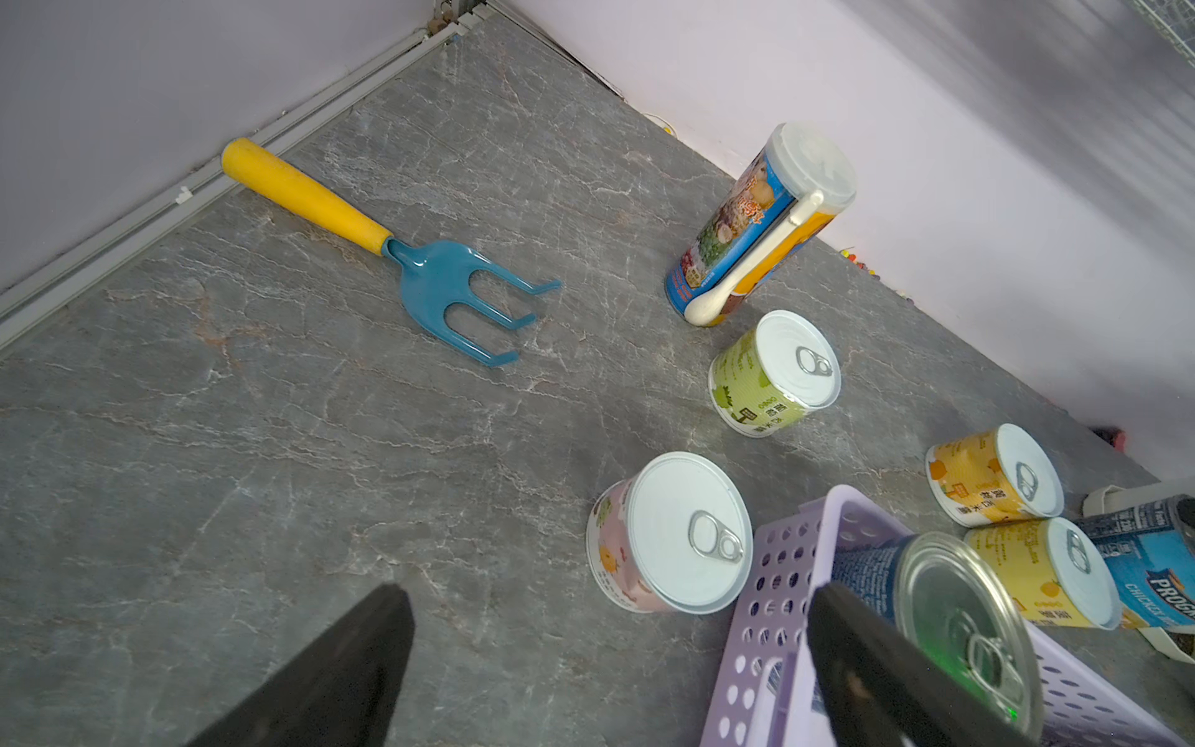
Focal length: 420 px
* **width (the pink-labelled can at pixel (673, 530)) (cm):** 9.4
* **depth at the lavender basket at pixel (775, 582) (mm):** 256
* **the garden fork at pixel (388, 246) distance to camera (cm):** 27.9
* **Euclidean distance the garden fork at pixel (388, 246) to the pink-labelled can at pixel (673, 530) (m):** 0.245
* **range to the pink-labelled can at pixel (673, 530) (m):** 0.219
